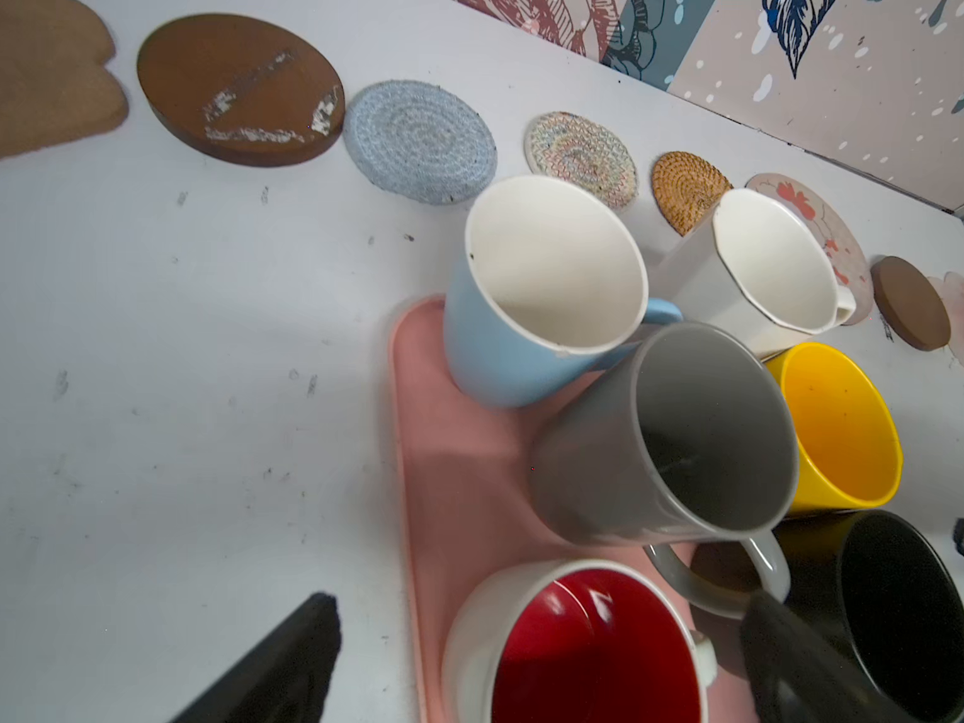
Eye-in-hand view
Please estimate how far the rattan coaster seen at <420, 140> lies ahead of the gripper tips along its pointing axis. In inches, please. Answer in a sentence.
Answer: Moving straight along its axis, the tool tip reaches the level of the rattan coaster seen at <420, 140> after 11.1 in.
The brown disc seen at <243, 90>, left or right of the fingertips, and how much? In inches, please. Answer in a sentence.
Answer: Measured left/right from the fingertips, the brown disc seen at <243, 90> sits 7.0 in left.
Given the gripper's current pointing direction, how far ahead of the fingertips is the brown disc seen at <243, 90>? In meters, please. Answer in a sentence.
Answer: The brown disc seen at <243, 90> lies ahead of the gripper tips, along the gripper axis, by 0.247 m.
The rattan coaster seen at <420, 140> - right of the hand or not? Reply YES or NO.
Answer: NO.
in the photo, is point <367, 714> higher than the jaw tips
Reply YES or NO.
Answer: NO.
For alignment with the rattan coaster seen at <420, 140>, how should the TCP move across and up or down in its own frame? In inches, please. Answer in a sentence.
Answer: The in-plane displacement from the gripper axis to the rattan coaster seen at <420, 140> amounts to 3.1 in left and 3.5 in up.
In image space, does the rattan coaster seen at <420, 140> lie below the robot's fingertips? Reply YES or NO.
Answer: NO.
